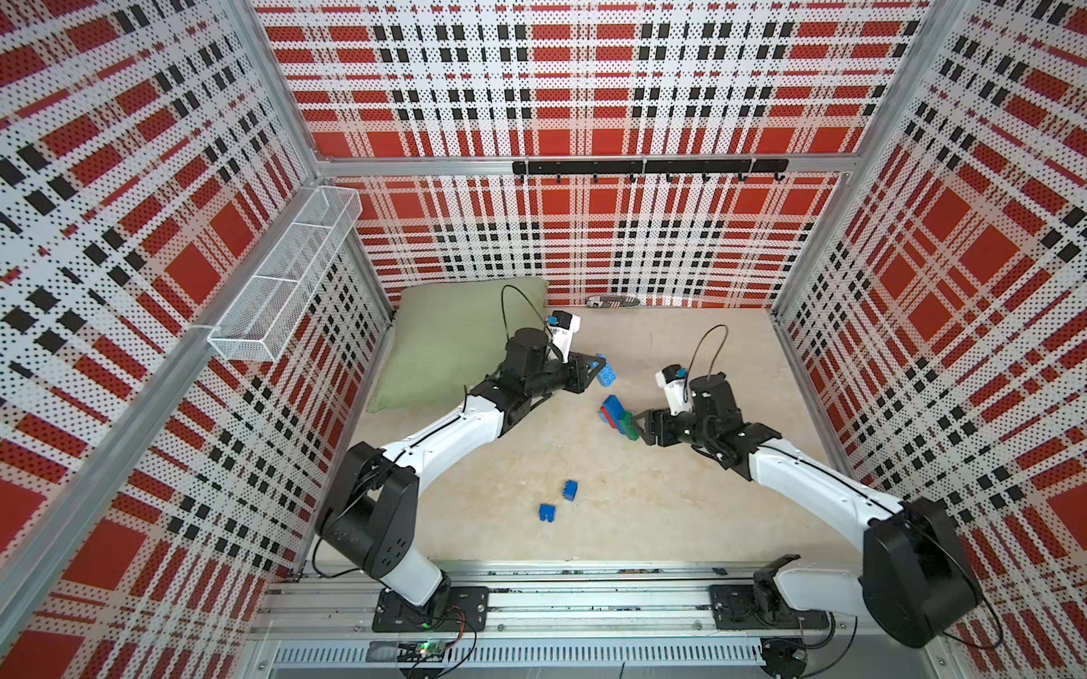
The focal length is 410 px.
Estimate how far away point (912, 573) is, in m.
0.415
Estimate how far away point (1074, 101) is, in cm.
54.6
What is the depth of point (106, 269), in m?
0.515
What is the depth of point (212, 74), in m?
0.668
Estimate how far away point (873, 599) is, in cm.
44.8
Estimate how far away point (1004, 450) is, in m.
0.637
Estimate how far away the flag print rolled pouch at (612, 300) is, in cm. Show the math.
True span ≈ 15.6 cm
Endpoints: (586, 300), (639, 300)
Span in pixels = 639 - 586 = 53 px
Distance from the camera = focal length × true span / span in pixels = 410 × 15.6 / 53 = 120.7 cm
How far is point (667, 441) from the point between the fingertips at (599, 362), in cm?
19.9
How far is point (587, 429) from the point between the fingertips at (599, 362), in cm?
23.3
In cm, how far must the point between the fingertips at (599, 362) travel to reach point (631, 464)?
26.7
